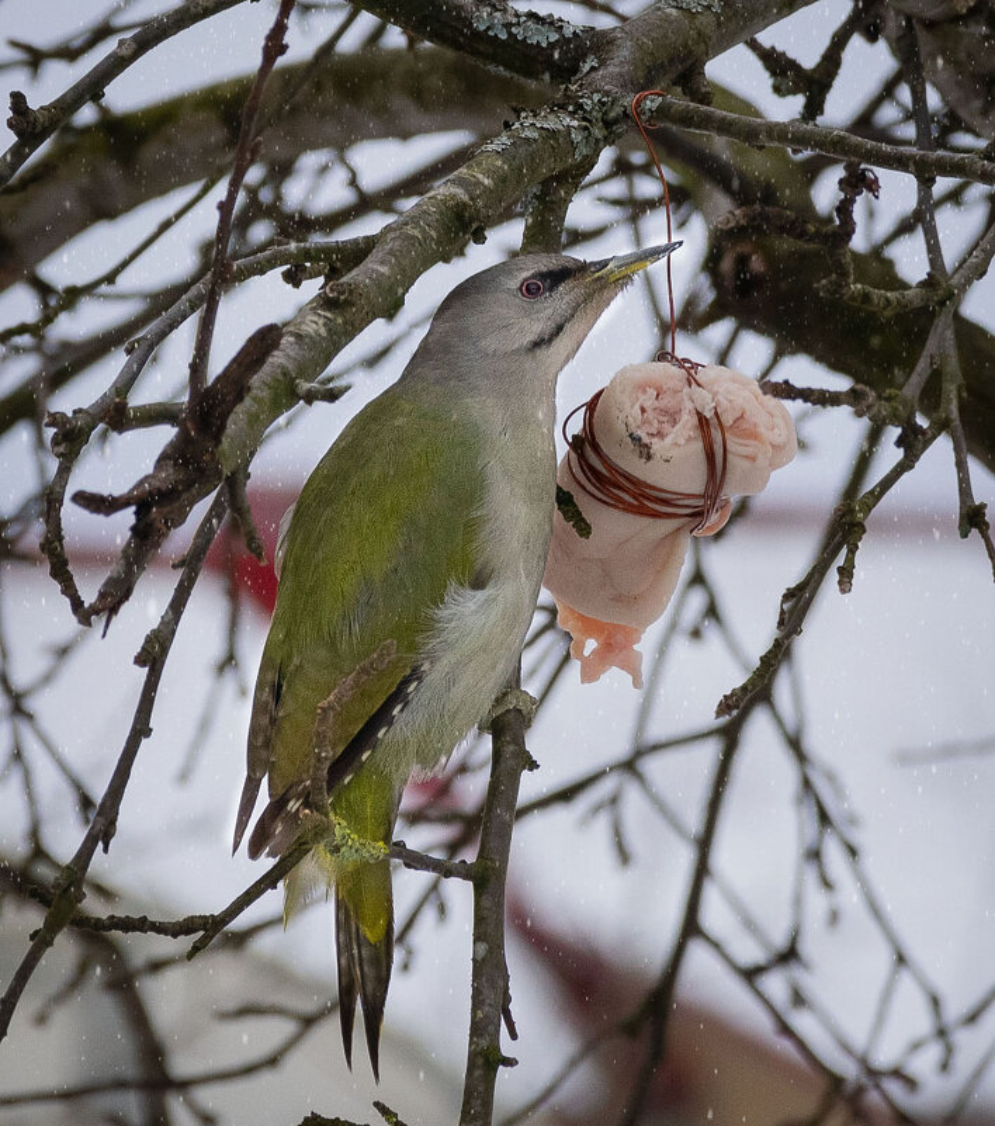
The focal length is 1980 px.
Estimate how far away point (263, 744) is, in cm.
58.6
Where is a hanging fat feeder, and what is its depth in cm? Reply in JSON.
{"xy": [652, 496], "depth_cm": 57.3}
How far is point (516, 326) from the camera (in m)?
0.635
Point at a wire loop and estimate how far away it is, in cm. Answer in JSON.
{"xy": [710, 428], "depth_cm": 56.1}
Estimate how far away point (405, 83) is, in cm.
76.3
